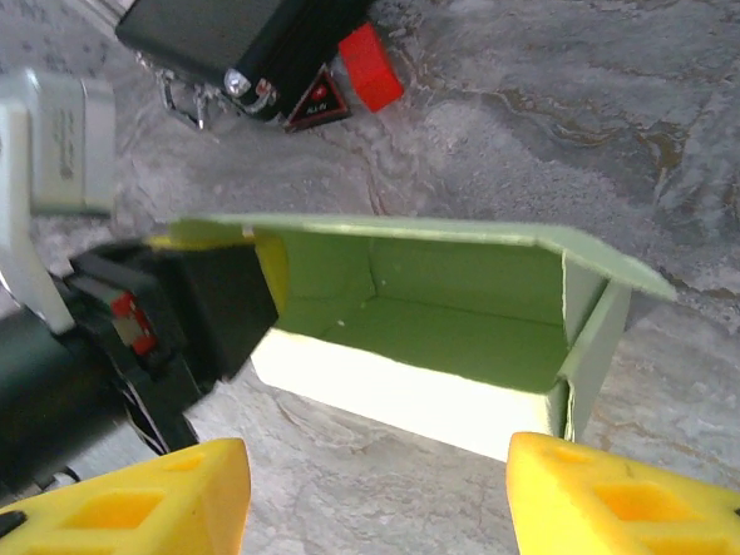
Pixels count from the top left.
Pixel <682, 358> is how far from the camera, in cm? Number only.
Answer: 22.0
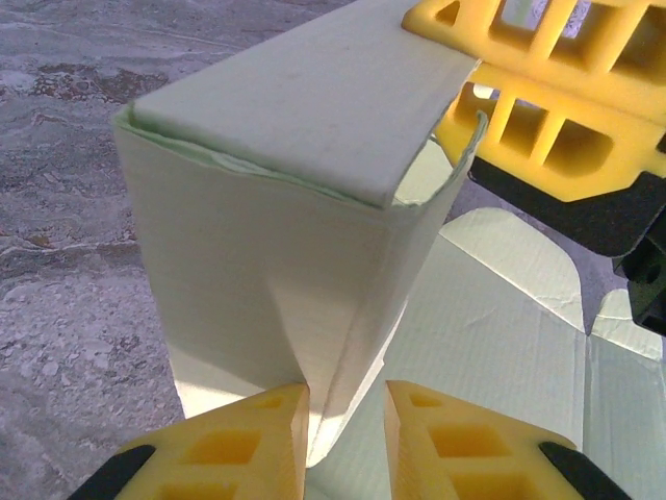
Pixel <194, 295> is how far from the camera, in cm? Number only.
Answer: 7.4
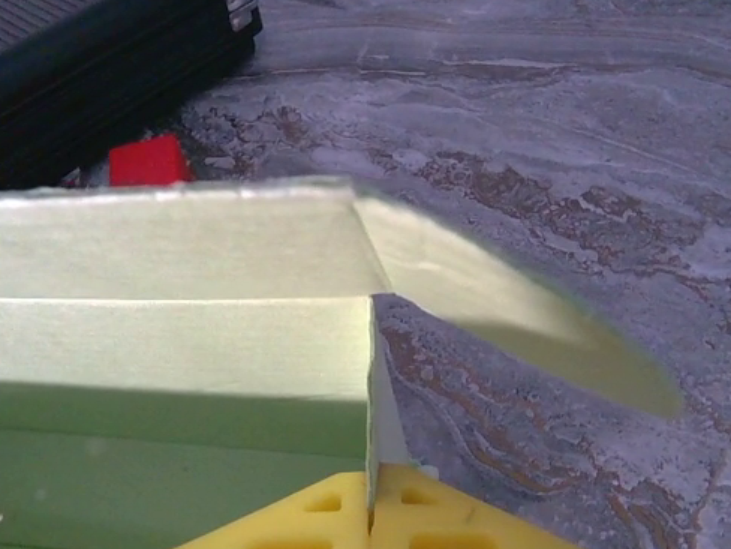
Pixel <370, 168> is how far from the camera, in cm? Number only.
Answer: 27.9
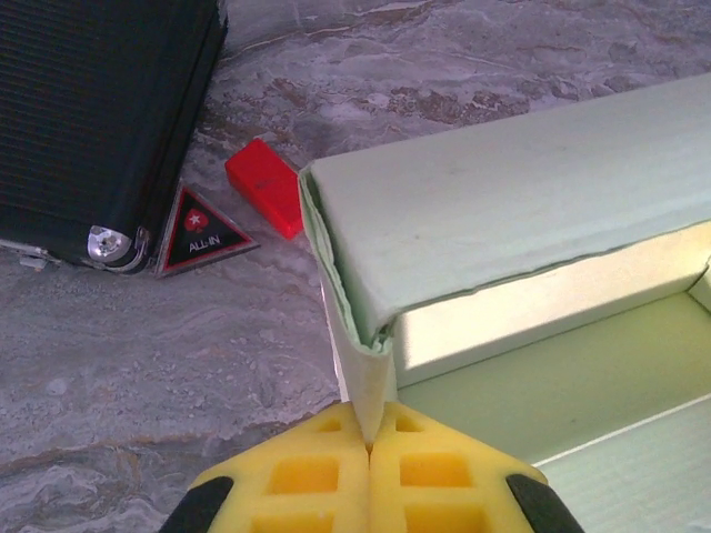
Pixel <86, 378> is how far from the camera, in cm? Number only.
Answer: 26.1
